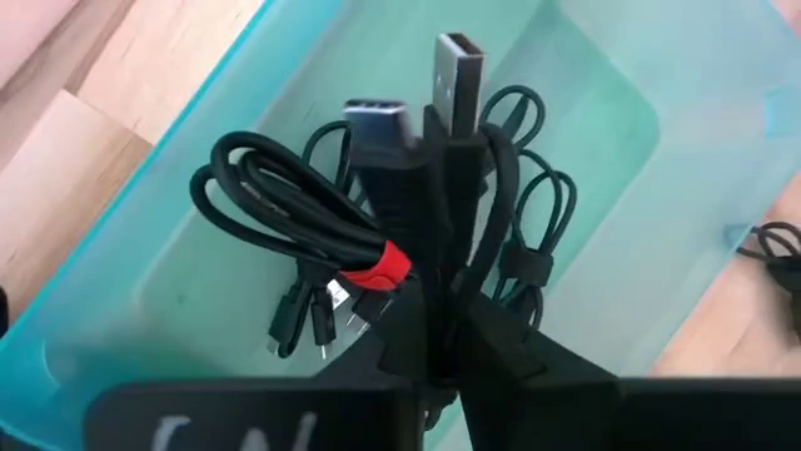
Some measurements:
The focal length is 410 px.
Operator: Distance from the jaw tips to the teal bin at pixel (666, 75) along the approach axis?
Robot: 13.7 centimetres.
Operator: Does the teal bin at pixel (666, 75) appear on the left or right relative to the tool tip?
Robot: Right.
